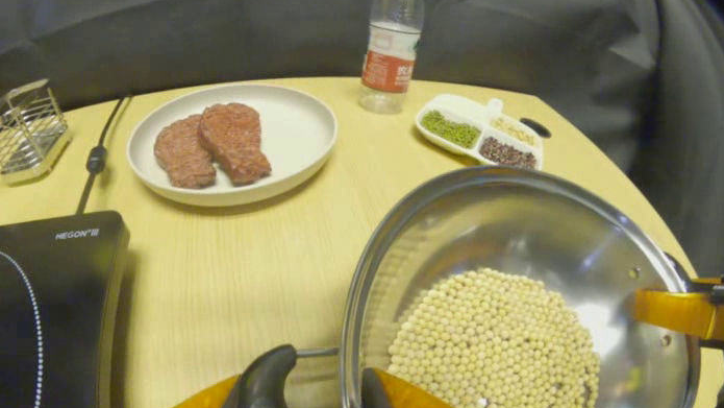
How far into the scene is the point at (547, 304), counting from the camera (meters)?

Estimated at 0.217m.

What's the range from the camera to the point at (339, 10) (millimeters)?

386mm.

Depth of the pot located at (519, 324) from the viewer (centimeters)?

20.2cm, roughly.

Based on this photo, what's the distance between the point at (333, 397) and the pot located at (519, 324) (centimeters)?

Somewhere around 13.7cm.

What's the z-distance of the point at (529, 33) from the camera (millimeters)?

That's 432mm.

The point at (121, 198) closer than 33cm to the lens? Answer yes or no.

yes

